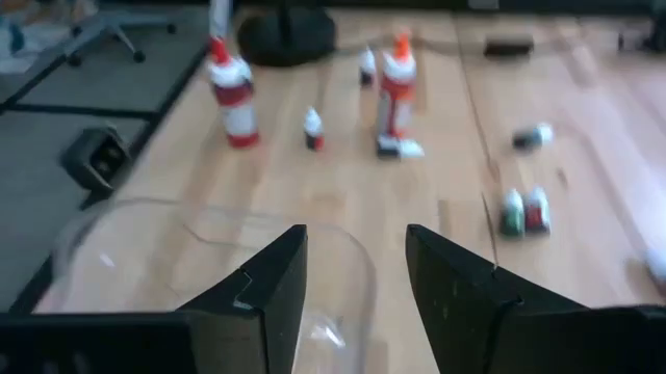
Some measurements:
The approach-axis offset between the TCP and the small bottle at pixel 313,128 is 25 centimetres.
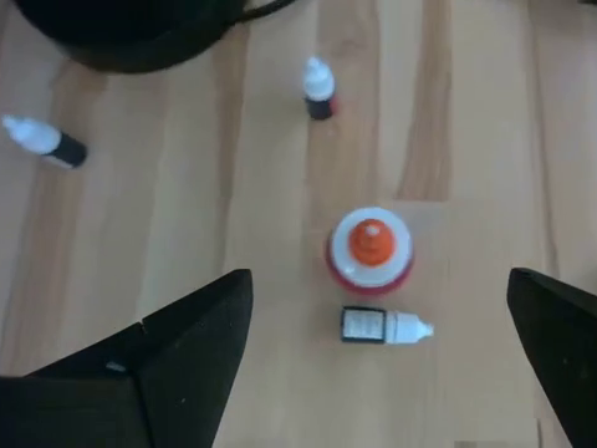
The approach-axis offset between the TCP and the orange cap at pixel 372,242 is 2 centimetres.
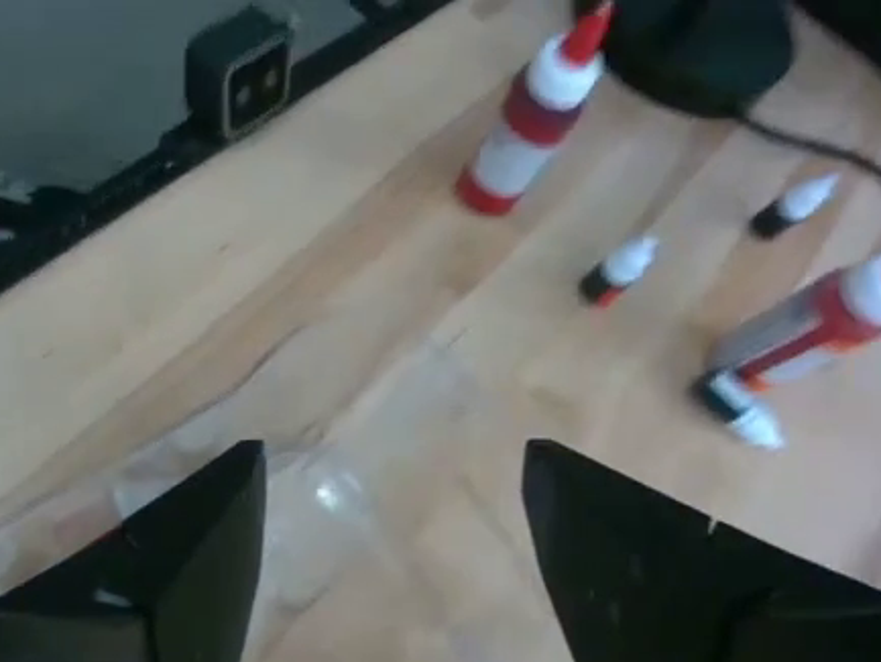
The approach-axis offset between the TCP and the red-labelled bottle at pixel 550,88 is 21 centimetres.
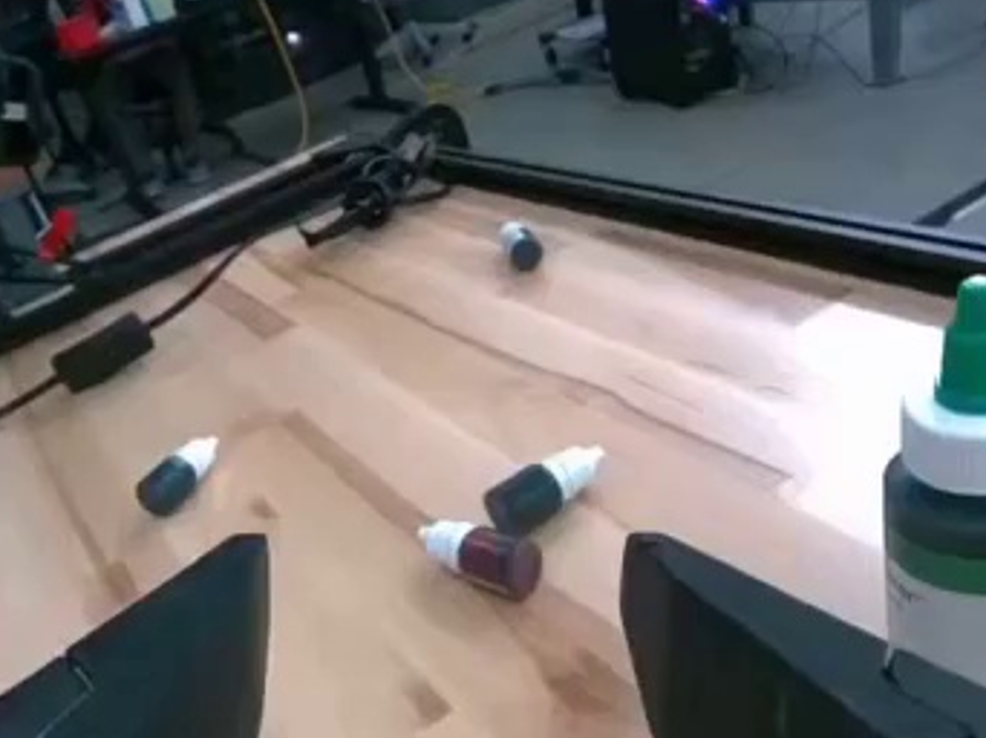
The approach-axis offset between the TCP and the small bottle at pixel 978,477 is 7 centimetres.
